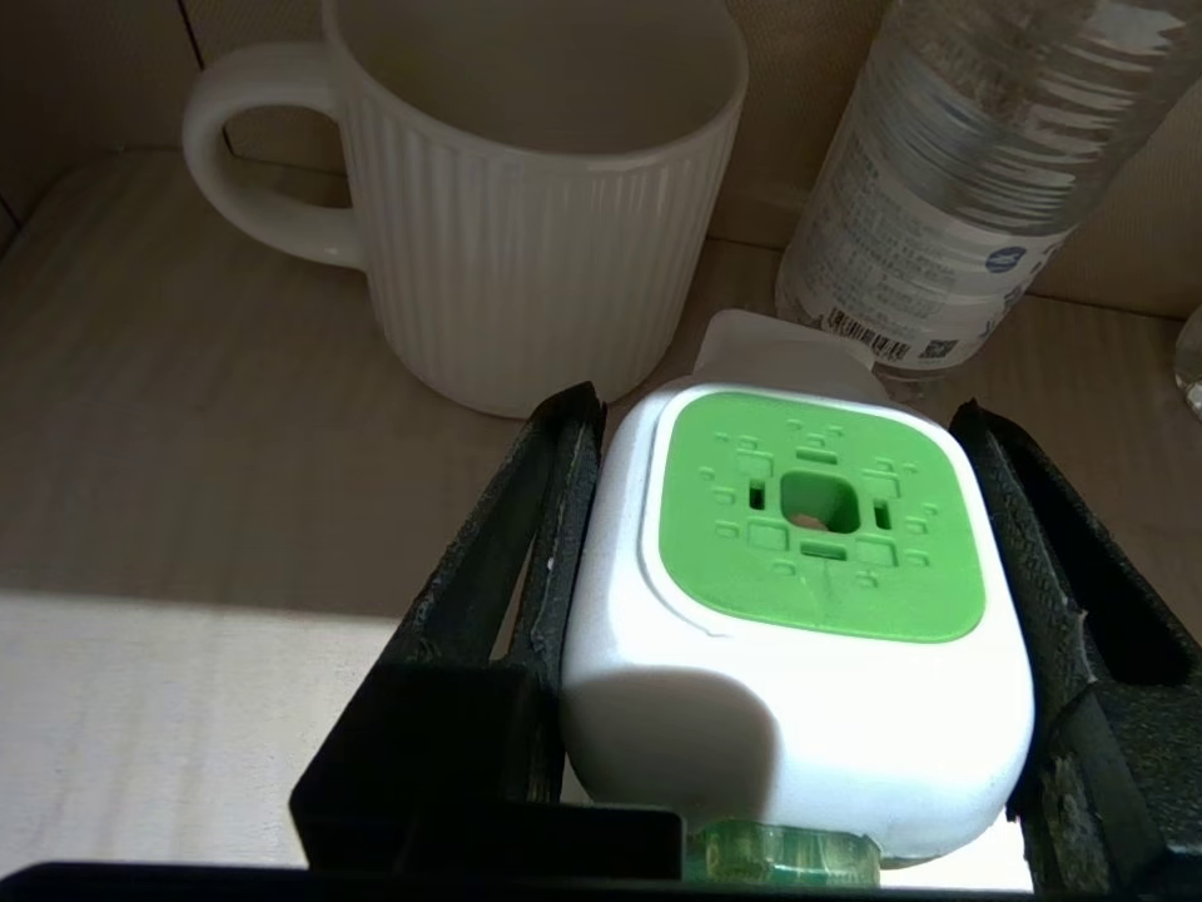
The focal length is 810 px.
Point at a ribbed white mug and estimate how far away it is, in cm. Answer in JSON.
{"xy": [531, 224], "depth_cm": 17.5}
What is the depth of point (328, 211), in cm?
22.2
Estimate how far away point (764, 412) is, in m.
0.097
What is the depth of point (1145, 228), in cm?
29.1
